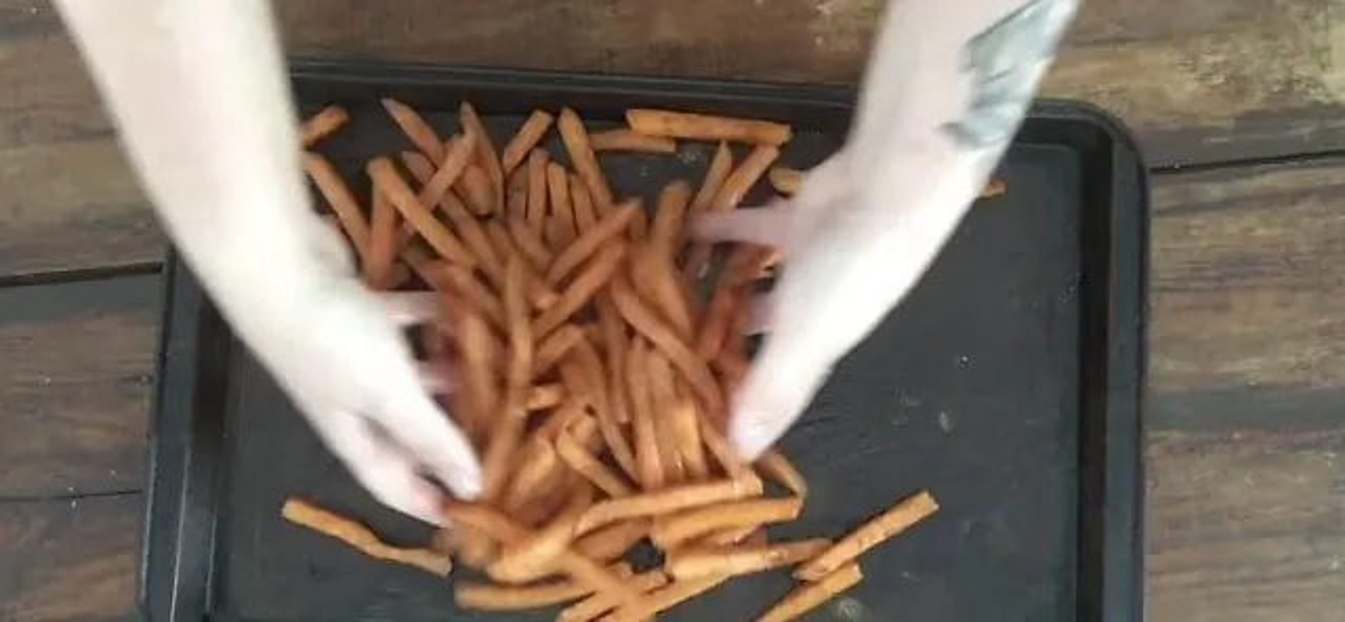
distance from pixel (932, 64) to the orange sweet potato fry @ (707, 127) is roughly 0.41 meters
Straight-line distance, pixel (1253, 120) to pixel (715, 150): 0.27 meters.
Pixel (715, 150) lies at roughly 1.26 meters from the camera.
